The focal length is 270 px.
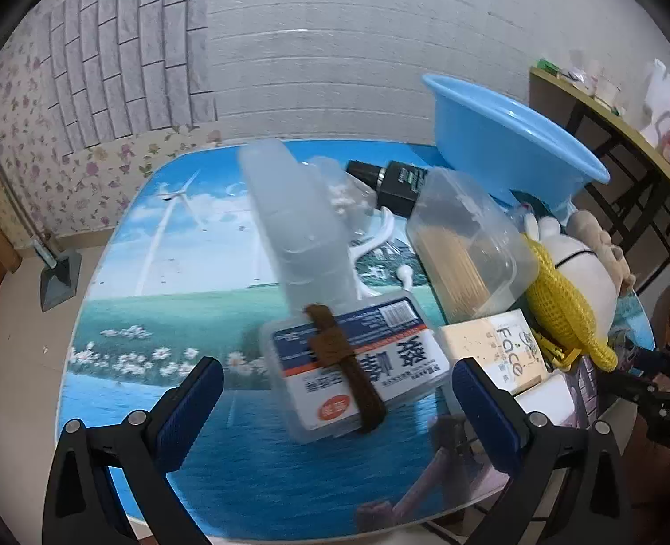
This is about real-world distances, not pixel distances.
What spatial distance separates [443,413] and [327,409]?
0.218 feet

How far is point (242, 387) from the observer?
0.123 m

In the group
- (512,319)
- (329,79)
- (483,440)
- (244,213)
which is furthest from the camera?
(329,79)

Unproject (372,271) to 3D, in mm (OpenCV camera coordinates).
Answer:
(24, 0, 173)

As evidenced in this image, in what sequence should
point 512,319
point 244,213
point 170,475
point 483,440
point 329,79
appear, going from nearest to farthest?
point 483,440 < point 170,475 < point 512,319 < point 244,213 < point 329,79

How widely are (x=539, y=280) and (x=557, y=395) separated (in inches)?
2.47

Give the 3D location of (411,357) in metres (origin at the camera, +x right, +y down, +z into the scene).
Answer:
(0.033, 0.036, 0.109)

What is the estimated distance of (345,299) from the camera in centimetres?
12.6

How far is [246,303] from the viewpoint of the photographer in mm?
156

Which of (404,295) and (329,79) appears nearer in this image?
(404,295)

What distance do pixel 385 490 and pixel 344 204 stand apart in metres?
0.152

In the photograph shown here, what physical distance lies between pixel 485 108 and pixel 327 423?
23.7 cm

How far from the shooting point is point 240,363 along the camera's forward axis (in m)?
0.132

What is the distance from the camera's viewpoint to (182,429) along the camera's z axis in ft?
0.213

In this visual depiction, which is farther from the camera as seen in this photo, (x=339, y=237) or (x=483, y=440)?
(x=339, y=237)

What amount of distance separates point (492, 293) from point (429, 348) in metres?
0.042

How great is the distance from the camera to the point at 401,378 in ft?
0.335

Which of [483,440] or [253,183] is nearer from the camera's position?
[483,440]

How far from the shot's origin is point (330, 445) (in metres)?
0.107

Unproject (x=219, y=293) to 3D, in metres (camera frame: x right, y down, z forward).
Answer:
(-0.073, 0.013, 0.160)

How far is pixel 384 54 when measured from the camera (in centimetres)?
50.8

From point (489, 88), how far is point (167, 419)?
0.904 meters

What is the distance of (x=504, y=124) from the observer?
0.163 metres
